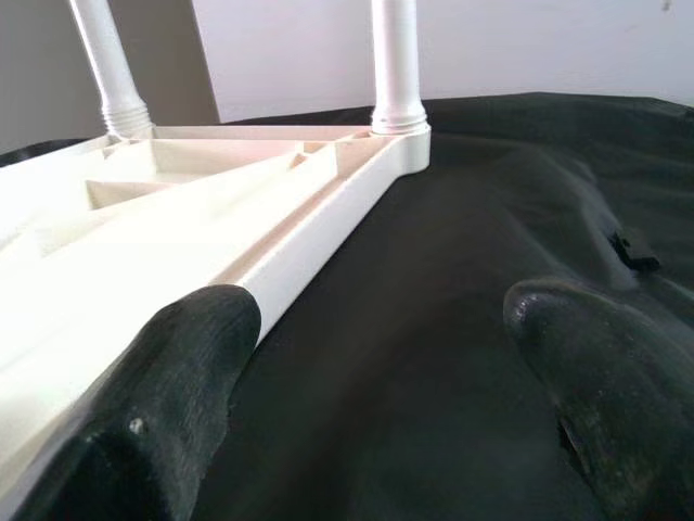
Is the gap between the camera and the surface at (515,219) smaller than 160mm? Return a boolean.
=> False
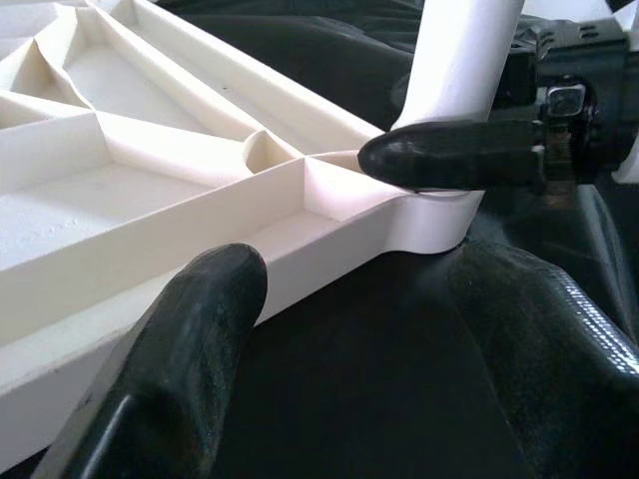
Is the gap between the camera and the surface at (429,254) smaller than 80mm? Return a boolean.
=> False
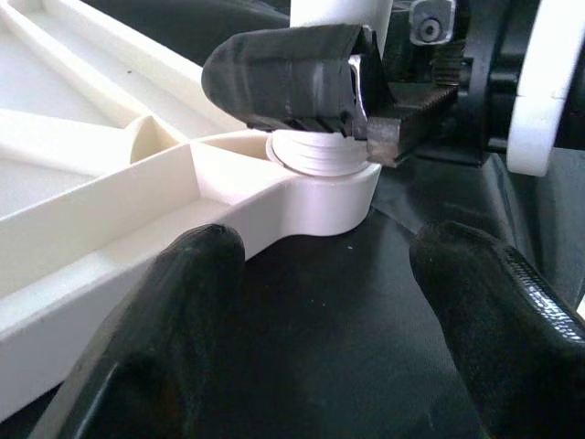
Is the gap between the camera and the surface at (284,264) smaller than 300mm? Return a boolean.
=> True
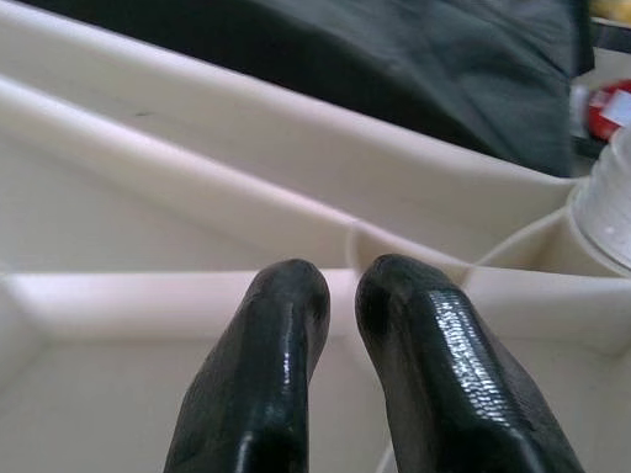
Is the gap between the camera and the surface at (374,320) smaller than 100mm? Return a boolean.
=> True
